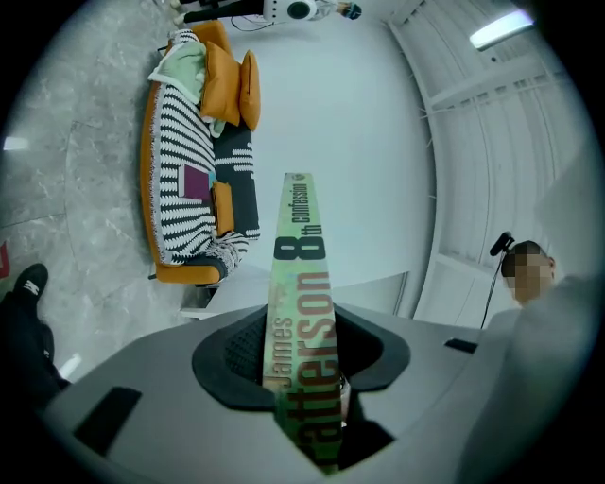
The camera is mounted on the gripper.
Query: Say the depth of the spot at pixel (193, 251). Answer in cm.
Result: 64.6 cm
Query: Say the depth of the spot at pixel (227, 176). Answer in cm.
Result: 100.0 cm
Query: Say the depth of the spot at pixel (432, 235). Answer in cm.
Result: 153.1 cm
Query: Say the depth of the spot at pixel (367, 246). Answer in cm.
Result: 143.5 cm
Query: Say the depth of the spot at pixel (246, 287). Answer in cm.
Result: 121.0 cm
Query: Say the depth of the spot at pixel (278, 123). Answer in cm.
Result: 106.4 cm
